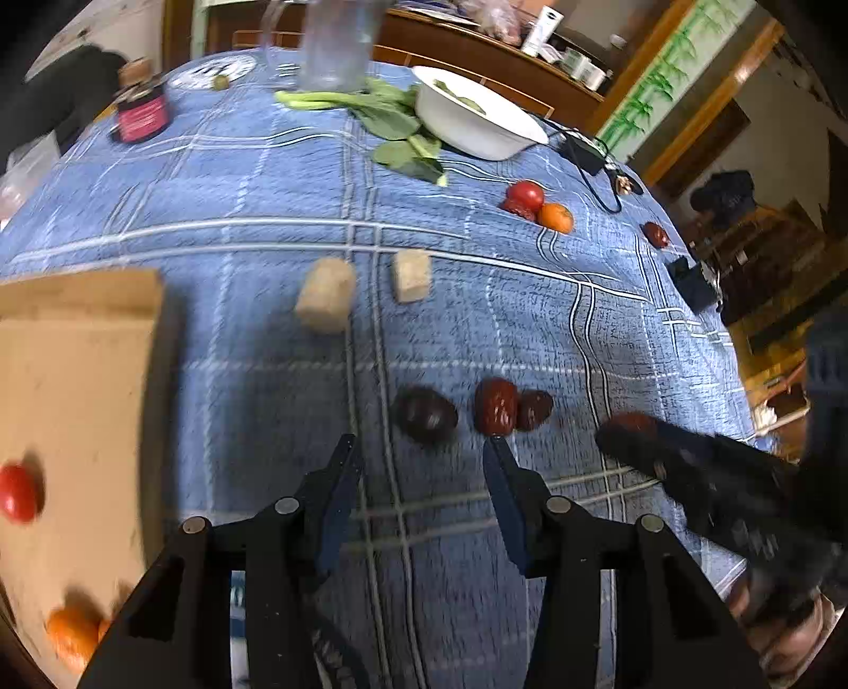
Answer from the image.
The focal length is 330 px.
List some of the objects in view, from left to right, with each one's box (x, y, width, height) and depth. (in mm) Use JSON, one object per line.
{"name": "green leafy vegetable", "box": [275, 77, 172, 110], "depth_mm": 239}
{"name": "beige cube", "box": [295, 258, 61, 76], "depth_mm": 140}
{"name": "beige cube", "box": [393, 249, 38, 54], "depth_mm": 159}
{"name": "dark brown date", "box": [394, 386, 64, 59], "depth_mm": 140}
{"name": "white bowl", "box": [412, 66, 137, 95], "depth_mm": 215}
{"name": "dark brown date", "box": [475, 378, 43, 58], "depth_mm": 154}
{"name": "red tomato", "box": [506, 180, 39, 34], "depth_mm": 244}
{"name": "dark brown date", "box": [517, 390, 37, 41], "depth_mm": 163}
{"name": "orange fruit", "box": [537, 203, 37, 31], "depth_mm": 244}
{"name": "black power adapter", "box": [556, 130, 50, 46], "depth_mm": 363}
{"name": "dark brown date", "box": [642, 222, 28, 28], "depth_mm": 346}

